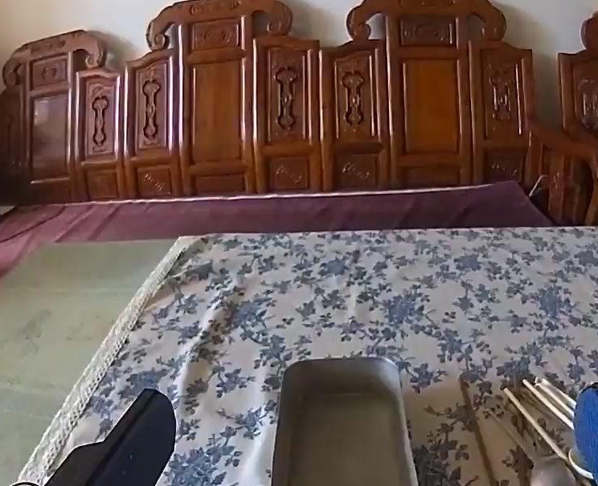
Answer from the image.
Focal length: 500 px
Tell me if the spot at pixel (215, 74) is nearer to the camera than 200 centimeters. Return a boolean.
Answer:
true
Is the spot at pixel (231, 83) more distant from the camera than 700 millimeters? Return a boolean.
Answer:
true
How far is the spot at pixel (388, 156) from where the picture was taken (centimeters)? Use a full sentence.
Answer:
The distance between the lens and the spot at pixel (388, 156) is 156.9 centimeters.
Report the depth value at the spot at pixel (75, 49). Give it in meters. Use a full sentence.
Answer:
The distance from the camera to the spot at pixel (75, 49) is 1.656 meters.
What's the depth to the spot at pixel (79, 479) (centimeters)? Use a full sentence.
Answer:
Measured from the camera, the spot at pixel (79, 479) is 8.1 centimeters away.
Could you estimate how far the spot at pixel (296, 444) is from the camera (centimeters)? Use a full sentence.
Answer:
The spot at pixel (296, 444) appears at a camera distance of 48.6 centimeters.
